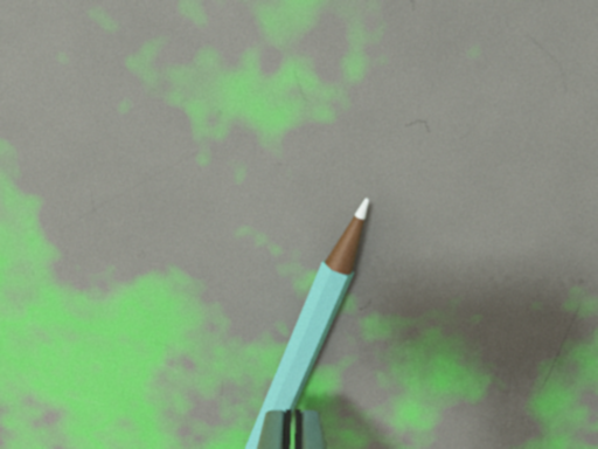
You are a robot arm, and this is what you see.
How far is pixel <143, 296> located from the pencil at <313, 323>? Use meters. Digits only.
0.050
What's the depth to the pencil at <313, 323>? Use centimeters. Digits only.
12.6
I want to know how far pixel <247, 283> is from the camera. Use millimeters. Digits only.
132
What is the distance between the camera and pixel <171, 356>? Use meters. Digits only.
0.141
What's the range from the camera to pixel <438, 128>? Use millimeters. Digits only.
116
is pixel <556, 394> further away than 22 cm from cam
No.
